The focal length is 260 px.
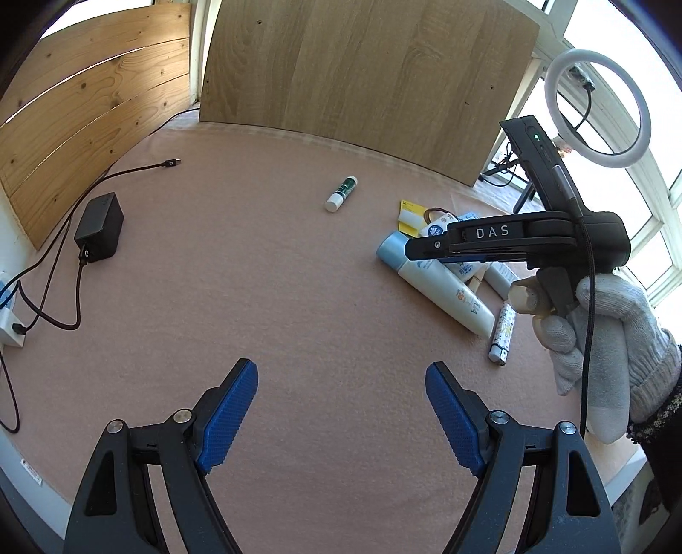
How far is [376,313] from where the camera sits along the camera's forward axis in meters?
0.232

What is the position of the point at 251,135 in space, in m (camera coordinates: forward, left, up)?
(0.364, 0.152, 0.258)

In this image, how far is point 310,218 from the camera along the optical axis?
279 mm

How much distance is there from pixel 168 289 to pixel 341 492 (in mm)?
212

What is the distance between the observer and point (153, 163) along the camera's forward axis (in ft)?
0.913

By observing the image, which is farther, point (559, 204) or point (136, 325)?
point (136, 325)

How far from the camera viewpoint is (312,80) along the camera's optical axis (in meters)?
0.331

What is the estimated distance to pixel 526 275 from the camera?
334 millimetres

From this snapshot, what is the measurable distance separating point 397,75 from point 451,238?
14.21 inches

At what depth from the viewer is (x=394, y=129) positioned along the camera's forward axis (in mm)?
388

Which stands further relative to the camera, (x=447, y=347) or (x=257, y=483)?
(x=447, y=347)

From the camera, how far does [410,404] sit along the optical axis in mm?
191

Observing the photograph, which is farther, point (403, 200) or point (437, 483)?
point (403, 200)

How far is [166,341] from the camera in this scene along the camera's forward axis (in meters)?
0.169

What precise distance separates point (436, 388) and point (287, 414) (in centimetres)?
11.3

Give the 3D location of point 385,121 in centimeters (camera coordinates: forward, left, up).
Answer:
(37.9, -7.4, 29.0)

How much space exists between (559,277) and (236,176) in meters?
0.348

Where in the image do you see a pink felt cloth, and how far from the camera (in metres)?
(264, 264), 0.231 metres

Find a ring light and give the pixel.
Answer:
(596, 108)
